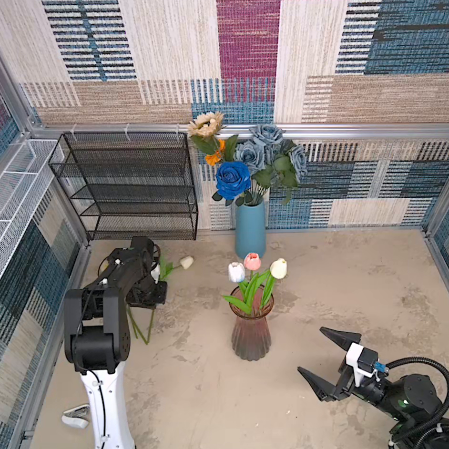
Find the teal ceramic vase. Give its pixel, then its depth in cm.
(250, 227), 106.8 cm
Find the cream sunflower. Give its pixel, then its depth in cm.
(205, 125), 86.9 cm
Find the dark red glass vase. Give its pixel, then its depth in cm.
(251, 341), 87.0 cm
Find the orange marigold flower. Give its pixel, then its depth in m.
(212, 159), 0.960 m
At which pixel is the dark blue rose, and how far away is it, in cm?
(234, 178), 71.7 cm
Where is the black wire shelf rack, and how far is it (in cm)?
(121, 186), 112.8 cm
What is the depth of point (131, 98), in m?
0.913
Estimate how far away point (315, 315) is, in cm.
103.2
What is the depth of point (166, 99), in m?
0.919
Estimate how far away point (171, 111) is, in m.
0.945
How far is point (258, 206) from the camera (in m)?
1.009
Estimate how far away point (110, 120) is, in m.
0.957
